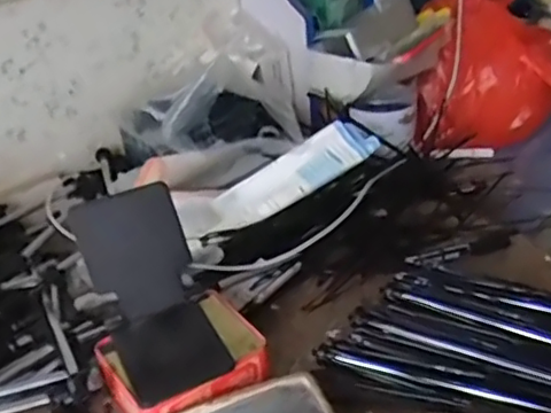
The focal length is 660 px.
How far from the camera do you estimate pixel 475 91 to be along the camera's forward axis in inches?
35.76

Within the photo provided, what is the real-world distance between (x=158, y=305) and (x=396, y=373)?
207 mm

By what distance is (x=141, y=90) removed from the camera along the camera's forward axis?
91.7 cm

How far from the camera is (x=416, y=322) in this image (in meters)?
0.594

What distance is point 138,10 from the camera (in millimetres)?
857

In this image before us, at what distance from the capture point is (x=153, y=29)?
0.877 meters

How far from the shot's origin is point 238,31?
3.110 feet

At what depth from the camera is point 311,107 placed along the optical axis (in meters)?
0.917

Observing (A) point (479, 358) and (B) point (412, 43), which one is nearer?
(A) point (479, 358)

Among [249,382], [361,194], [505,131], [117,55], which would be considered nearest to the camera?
[249,382]

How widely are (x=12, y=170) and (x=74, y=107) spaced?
10.6 cm

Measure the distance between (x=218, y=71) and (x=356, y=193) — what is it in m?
0.209

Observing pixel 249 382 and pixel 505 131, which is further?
pixel 505 131

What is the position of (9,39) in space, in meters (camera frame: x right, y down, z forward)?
(-0.290, -0.182, 0.780)

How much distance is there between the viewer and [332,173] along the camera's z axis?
765mm

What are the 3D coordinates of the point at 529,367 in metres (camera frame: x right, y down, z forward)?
(0.217, 0.138, 0.540)

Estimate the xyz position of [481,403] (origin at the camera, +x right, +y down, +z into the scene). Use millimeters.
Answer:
(170, 163, 524)

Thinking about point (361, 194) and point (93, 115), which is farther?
point (93, 115)

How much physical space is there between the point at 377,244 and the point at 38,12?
1.507 feet

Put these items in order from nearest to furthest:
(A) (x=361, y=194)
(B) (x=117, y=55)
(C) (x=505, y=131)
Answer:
(A) (x=361, y=194) < (B) (x=117, y=55) < (C) (x=505, y=131)

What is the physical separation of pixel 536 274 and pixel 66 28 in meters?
0.600

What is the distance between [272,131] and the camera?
775 mm

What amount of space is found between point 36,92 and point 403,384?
1.803 feet
